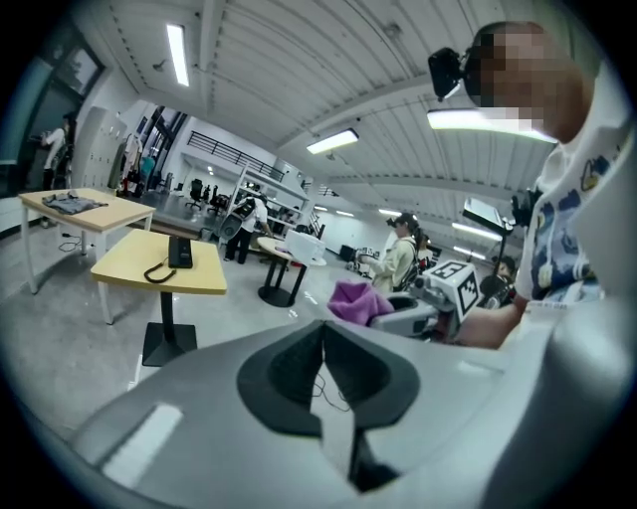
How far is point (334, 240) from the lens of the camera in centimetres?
596.9

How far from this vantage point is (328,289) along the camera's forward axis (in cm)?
319.9

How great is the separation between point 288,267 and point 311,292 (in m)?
1.144

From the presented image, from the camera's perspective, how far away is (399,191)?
3298mm

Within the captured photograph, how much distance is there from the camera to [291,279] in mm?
2967

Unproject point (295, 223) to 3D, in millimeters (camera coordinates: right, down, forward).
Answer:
(-690, -748, 4177)

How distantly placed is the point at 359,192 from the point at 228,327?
467.2 cm

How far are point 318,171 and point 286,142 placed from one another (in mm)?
1437

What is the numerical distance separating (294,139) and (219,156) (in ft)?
21.448

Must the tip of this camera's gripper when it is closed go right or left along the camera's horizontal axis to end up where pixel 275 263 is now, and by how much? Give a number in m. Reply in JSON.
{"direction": "left", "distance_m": 0.561}

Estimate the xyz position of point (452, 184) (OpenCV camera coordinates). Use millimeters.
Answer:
(2265, -1114, 1944)

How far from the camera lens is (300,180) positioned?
828.1cm

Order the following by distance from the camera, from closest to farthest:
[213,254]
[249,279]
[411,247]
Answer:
[213,254]
[411,247]
[249,279]

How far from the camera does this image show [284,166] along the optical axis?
817.5cm

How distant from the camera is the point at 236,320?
1.290 m

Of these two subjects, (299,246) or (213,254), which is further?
(299,246)

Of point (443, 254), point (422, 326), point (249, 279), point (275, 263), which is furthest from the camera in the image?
point (443, 254)

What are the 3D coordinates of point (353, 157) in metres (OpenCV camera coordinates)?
(0.710, -1.907, 2.783)

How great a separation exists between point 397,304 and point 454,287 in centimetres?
9.4

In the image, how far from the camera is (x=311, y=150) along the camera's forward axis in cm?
243.6

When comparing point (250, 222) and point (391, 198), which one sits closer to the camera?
point (250, 222)

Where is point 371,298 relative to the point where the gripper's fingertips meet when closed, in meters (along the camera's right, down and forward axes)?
(0.058, 0.009, 0.070)

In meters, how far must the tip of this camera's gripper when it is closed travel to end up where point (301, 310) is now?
2.058

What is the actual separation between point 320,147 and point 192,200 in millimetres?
6590

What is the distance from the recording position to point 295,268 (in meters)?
3.769

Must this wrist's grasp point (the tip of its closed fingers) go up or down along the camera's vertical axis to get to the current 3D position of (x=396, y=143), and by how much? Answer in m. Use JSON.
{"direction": "up", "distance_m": 1.663}

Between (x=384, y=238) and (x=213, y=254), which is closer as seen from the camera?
(x=213, y=254)
